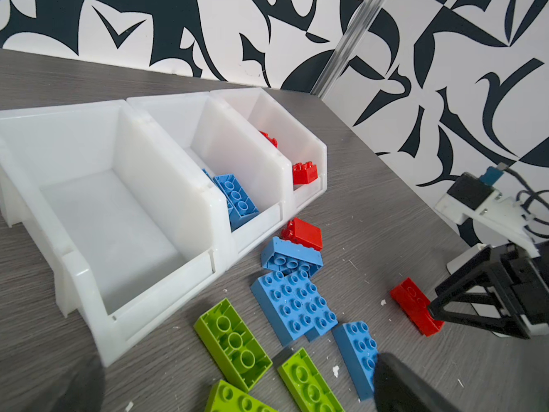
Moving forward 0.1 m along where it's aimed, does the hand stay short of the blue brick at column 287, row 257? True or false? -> true
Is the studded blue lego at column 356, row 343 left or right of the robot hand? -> Right, no doubt.
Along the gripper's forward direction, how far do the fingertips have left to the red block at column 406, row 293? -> 0.219 m more.
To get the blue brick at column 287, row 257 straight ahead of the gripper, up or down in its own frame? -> It's down in the gripper's frame.
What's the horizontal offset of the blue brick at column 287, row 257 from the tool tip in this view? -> My estimate is 0.064 m to the right.
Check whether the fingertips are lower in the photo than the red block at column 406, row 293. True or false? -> True.
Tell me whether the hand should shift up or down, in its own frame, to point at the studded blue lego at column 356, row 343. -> Move the gripper down.
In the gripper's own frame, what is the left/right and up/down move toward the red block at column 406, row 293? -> It's 0.229 m to the right and 0.166 m down in the gripper's frame.
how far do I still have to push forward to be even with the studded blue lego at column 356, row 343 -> 0.131 m.
